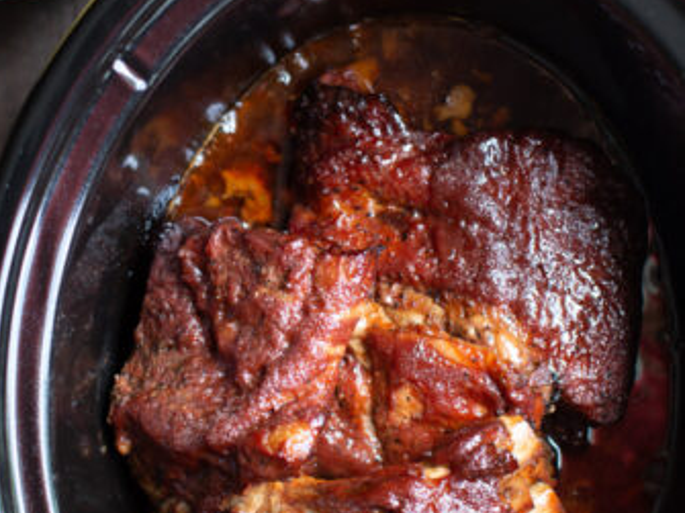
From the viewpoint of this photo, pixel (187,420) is 56.9 centimetres away.
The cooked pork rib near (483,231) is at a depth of 58.8 centimetres.
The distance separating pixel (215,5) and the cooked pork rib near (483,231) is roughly 13.2 centimetres.
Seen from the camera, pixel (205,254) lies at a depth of 58.9 centimetres.
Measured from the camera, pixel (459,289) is 58.4 centimetres away.
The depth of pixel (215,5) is 55.5 centimetres.
